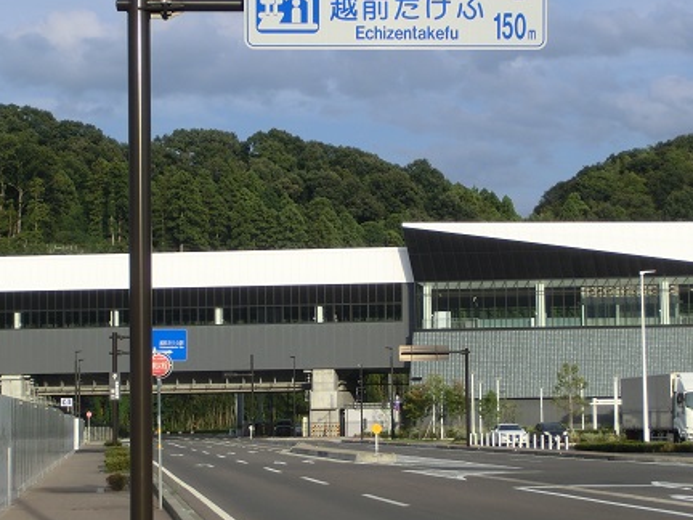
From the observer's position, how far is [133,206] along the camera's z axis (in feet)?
37.6

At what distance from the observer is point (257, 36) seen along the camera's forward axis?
11.2m

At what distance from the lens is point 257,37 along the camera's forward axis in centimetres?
1120

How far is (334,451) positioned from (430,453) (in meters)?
4.83

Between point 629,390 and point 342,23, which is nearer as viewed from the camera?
point 342,23

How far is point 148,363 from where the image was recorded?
37.5ft

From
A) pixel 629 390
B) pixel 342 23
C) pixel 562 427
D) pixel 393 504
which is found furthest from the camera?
pixel 562 427

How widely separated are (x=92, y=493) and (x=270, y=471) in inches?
520

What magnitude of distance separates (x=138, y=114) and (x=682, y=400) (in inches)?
1963

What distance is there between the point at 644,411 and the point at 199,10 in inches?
2043

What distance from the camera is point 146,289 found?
1134 cm

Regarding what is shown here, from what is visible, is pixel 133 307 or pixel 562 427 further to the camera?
pixel 562 427

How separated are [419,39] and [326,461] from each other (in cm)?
3853

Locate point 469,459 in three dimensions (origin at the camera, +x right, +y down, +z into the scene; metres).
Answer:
(4.78, 7.78, 48.29)

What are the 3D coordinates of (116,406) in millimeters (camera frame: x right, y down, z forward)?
(-12854, 8192, 69039)

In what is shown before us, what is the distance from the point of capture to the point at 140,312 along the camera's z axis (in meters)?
11.3

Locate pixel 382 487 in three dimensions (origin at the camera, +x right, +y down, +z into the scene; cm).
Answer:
(87, 546, 2982)

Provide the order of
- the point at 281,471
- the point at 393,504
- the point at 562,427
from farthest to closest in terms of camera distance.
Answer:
the point at 562,427, the point at 281,471, the point at 393,504

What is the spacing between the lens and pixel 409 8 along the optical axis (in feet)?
36.7

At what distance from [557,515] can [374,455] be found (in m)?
28.6

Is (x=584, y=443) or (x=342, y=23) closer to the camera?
(x=342, y=23)

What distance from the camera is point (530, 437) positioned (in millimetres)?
74667

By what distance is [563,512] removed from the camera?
827 inches
